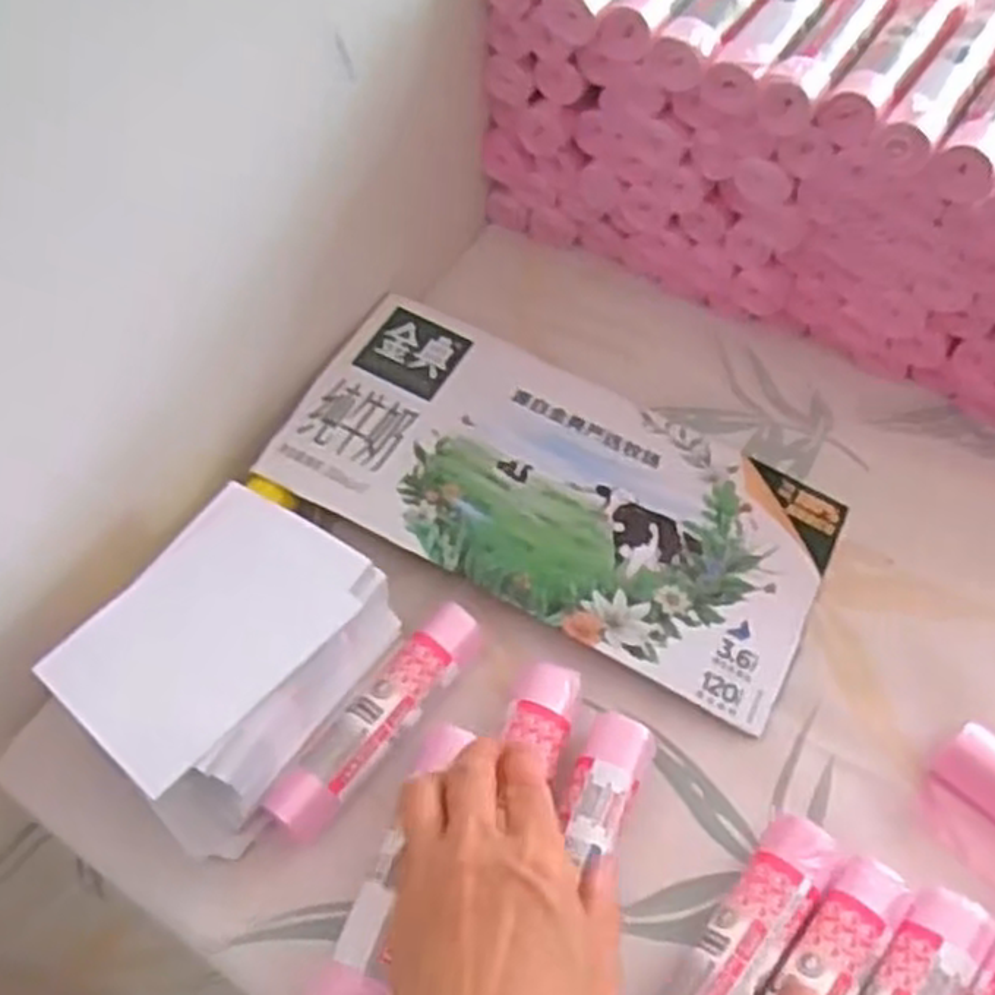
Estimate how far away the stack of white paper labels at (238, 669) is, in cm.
44.5
